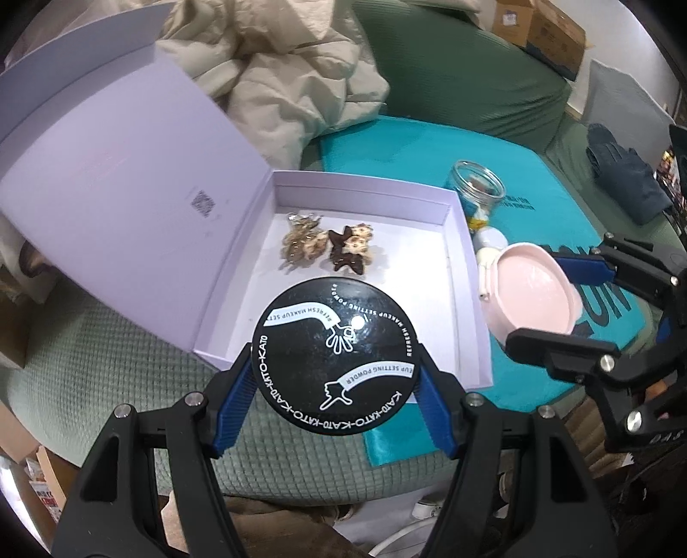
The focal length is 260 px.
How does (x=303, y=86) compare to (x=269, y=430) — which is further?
(x=303, y=86)

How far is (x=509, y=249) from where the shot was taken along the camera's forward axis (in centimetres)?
10.5

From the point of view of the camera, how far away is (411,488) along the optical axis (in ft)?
0.58

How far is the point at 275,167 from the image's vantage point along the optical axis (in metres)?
0.32

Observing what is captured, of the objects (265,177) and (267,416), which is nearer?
(267,416)

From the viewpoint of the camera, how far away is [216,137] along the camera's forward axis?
0.21 m

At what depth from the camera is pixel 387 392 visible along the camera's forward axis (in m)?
0.08

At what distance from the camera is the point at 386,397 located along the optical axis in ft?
0.27

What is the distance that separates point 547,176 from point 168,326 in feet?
2.61

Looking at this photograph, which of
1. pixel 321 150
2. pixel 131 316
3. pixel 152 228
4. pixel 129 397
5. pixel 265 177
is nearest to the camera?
pixel 131 316

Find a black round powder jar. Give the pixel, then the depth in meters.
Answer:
(337,359), 0.088 meters

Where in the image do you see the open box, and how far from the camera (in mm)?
(468, 275), 224 mm

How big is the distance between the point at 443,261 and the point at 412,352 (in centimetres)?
21.7

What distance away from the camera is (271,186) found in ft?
0.94

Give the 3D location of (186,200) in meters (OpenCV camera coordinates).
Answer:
(-0.117, -0.059, 0.178)

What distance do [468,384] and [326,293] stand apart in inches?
6.49

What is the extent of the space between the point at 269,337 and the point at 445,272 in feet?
0.77

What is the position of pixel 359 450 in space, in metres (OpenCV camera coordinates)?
(0.019, 0.141, 0.178)

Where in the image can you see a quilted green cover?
(107, 361)

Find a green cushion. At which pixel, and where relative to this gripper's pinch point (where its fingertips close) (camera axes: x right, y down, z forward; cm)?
(464, 73), offset (32.8, -54.8, 33.5)

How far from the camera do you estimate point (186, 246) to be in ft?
0.57
